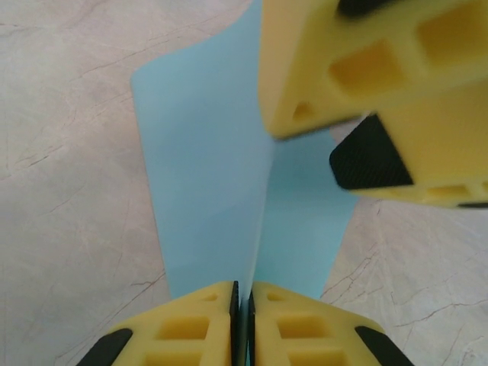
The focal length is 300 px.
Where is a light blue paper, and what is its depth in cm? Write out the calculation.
Position in the image: (209, 149)
Endpoints: (147, 176), (331, 140)
Size in pixels = sqrt((331 - 147)**2 + (176 - 140)**2) = 187 px
Actual size ~ 9.5 cm
Depth = focal length * actual size / size in pixels = 300 * 9.5 / 187 = 15.2 cm
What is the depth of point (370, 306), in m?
0.117
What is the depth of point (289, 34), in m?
0.047
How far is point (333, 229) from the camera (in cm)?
13.3
